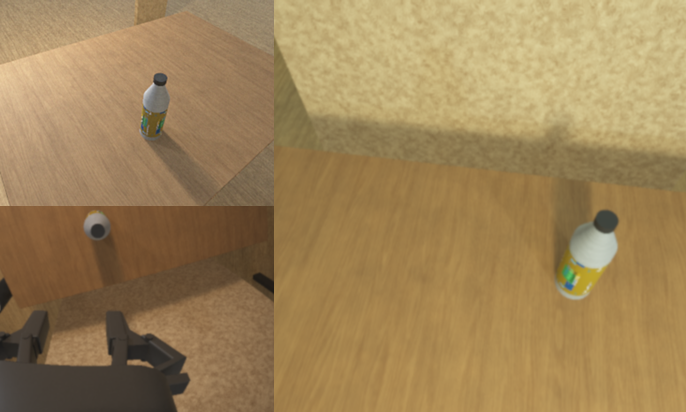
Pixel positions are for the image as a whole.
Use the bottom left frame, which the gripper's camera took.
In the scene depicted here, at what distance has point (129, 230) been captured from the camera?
567 mm

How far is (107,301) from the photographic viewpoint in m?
1.122

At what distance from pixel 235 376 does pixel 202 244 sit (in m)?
0.467

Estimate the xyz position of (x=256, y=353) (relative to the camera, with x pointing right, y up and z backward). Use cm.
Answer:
(45.3, -17.6, -62.6)

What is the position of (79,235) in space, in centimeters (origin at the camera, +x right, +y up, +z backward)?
(-17.4, 22.5, -54.1)

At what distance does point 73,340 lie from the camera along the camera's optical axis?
34.66 inches

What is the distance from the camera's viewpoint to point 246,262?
1.595 metres

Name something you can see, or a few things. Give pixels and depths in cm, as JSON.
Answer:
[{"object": "bottle", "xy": [96, 228], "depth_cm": 35.9}]

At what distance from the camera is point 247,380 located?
554mm

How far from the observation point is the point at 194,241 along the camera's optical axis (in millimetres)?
635

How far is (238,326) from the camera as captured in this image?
2.481 ft

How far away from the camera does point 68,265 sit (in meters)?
0.586
